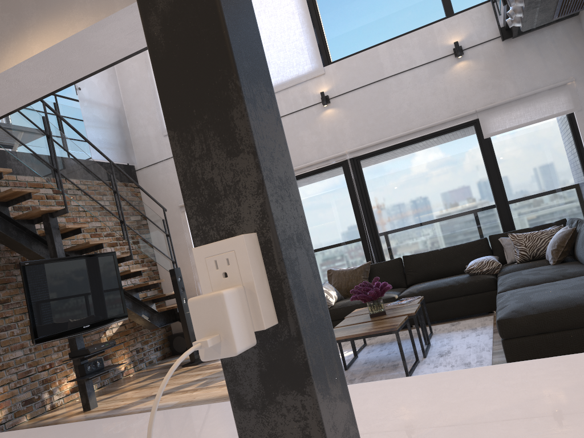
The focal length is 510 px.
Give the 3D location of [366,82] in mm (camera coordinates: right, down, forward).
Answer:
(943, -1823, 6409)

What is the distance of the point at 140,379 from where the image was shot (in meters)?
6.08

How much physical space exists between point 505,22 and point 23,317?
616 centimetres

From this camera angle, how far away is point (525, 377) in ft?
2.52

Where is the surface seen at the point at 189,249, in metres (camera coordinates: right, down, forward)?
(-1.52, 0.34, 7.49)

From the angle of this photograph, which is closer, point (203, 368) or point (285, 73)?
point (203, 368)

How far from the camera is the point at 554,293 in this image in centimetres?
309

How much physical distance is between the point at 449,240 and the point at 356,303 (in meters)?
1.63

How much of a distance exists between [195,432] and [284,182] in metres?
0.56

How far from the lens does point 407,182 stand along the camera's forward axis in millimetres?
6344

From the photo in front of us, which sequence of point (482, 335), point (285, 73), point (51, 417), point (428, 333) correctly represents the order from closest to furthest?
point (482, 335) < point (428, 333) < point (51, 417) < point (285, 73)

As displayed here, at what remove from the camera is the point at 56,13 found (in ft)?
7.83

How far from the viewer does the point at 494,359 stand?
3.36 meters

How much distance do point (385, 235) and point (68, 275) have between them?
12.2ft

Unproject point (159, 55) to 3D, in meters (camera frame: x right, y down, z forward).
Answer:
(-0.15, -0.19, 0.56)

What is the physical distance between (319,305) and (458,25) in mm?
6243

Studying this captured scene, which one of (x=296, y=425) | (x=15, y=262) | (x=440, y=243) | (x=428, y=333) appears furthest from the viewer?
(x=440, y=243)

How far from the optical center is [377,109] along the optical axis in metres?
6.37

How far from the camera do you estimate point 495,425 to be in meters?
0.62

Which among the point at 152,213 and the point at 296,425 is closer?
the point at 296,425

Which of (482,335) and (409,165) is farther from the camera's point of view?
(409,165)

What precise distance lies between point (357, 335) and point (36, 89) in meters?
2.51

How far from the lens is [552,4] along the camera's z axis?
4104 millimetres
